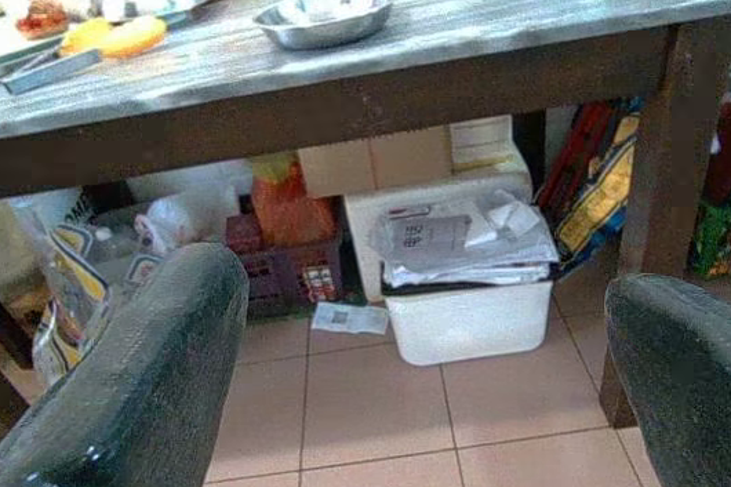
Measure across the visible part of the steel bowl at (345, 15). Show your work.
Physical size ~ 13.2 cm
Edge pixels: (263, 30), (390, 7)
Size in the image = sqrt((390 - 263)**2 + (30 - 7)**2) = 129 px
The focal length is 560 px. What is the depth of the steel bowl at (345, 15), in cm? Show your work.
Depth = focal length * physical size / size in the image = 560 * 13.2 / 129 = 57.3 cm
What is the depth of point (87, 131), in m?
0.586
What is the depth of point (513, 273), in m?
0.992
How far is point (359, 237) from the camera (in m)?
1.207
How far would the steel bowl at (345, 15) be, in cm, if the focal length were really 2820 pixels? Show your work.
Depth = focal length * physical size / size in the image = 2820 * 13.2 / 129 = 288.6 cm
